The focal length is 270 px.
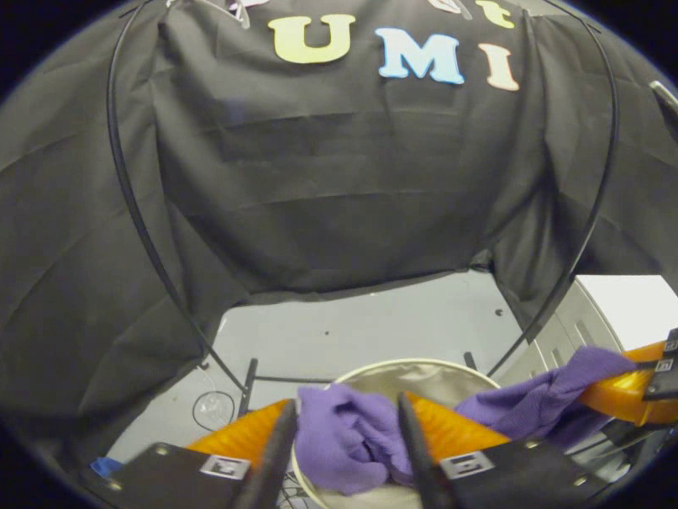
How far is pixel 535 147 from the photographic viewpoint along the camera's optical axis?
83.1 centimetres

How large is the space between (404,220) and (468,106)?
0.599 meters

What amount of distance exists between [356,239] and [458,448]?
1033 millimetres

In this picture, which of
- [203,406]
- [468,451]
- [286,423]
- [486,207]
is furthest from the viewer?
[486,207]

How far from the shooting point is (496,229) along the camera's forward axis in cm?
114.4

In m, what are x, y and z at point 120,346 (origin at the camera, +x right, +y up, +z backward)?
(-0.821, -0.376, -0.698)

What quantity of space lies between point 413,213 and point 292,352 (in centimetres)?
82.3

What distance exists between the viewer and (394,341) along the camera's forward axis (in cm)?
104.3

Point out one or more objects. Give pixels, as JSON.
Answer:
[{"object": "hamper", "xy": [389, 376]}, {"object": "purple garment", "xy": [343, 435]}]

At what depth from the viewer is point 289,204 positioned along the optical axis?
3.228ft

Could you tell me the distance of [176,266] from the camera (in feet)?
3.133

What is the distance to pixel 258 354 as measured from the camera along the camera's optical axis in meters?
1.044

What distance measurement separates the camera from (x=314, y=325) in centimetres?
114.3

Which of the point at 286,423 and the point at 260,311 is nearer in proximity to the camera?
the point at 286,423

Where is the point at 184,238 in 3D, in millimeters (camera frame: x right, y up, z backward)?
(-640, 81, -982)

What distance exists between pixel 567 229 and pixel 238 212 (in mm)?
1395

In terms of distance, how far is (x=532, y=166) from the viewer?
897 millimetres

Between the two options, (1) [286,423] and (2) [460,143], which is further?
(2) [460,143]
